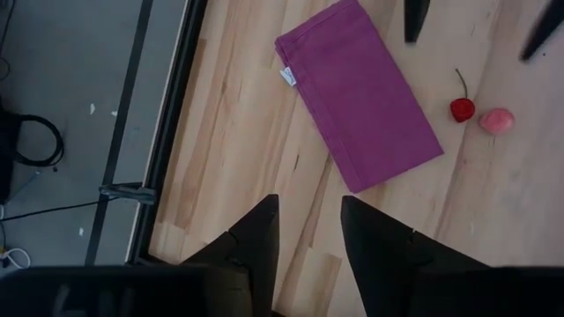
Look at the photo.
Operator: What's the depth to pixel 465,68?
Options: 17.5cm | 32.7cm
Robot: 32.7cm
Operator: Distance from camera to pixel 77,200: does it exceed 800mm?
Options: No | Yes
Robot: Yes
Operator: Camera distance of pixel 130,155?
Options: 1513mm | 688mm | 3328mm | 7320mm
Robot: 1513mm
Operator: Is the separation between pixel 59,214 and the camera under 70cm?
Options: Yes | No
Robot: No
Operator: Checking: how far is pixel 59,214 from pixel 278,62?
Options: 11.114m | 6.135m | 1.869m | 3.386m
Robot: 1.869m
